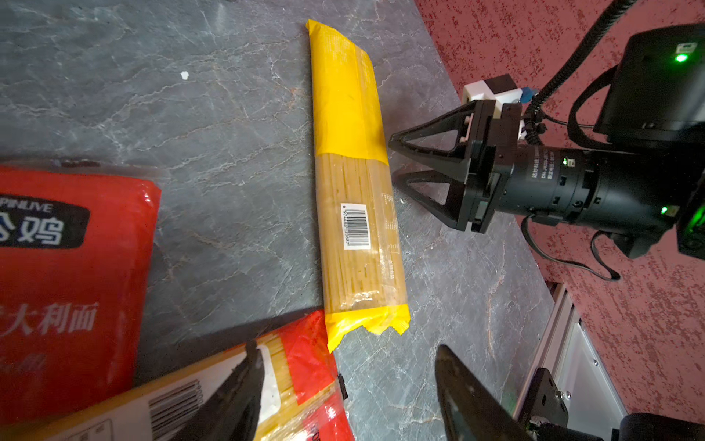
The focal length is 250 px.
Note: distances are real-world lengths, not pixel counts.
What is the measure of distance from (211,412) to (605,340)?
684 mm

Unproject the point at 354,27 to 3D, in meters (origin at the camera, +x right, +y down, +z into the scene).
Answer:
(0.007, -0.248, 0.344)

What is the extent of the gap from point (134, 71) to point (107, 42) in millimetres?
23

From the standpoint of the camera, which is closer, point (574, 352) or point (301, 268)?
point (301, 268)

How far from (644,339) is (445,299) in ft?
1.44

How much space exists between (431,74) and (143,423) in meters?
0.51

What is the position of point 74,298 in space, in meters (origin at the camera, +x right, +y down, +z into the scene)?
(-0.127, 0.034, 0.114)

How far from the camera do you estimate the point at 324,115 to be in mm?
241

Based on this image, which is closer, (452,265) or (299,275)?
(299,275)

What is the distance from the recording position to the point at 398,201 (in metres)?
0.29

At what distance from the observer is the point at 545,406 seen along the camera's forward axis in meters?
0.32

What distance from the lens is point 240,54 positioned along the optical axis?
0.753ft

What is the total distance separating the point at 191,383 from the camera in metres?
0.12

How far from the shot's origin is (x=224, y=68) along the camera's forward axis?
0.711ft

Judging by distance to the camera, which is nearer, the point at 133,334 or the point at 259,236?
the point at 133,334

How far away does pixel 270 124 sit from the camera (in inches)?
8.91

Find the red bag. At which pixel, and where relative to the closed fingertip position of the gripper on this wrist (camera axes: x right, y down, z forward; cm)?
(305, 362), offset (-2.8, 3.8, 7.0)

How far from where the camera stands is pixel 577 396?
389 millimetres
